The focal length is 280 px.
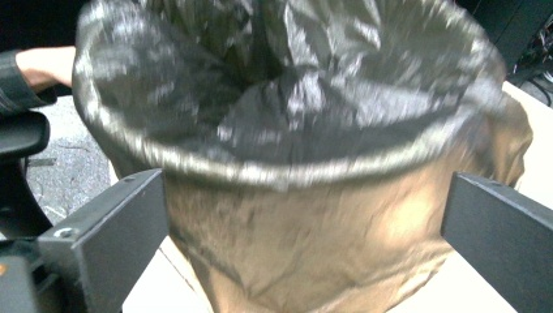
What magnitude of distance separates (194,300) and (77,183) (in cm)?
118.0

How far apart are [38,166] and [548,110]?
1.63 meters

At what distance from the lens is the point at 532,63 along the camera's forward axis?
1471 millimetres

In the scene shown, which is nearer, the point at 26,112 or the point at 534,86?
the point at 26,112

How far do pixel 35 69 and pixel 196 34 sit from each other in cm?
27.4

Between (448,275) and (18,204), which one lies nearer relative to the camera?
(448,275)

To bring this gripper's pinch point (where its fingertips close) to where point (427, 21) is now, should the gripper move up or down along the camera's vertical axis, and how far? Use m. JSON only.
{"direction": "up", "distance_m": 0.096}

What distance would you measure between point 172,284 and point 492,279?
0.25 m

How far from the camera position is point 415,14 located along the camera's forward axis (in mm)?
193

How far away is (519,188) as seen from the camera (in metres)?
0.32

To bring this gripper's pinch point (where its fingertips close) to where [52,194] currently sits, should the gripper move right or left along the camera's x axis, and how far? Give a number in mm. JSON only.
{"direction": "left", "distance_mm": 902}

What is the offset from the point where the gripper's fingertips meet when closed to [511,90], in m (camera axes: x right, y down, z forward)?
(0.356, -0.108, 0.322)

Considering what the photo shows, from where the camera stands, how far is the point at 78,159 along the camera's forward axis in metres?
1.24

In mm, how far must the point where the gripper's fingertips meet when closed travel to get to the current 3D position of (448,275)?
239

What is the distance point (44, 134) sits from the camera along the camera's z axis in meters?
0.39

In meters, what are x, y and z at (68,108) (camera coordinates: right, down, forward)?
(-1.059, -0.242, 1.436)

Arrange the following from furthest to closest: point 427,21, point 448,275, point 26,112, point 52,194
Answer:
point 52,194
point 26,112
point 448,275
point 427,21

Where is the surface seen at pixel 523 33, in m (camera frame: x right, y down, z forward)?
(1.116, -0.555, 1.272)

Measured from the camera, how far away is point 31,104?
0.39m

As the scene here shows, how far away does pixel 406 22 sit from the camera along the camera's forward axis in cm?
19.8

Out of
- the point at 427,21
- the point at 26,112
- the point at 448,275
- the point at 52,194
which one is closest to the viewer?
the point at 427,21

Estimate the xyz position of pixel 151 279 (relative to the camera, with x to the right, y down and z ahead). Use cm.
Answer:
(-11.4, 11.3, 25.9)

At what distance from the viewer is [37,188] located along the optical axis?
114.3 centimetres

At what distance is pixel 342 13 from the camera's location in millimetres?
225

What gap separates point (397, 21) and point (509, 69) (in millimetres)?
1640

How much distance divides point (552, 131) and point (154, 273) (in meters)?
0.52

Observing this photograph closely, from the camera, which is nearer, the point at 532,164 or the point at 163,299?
the point at 163,299
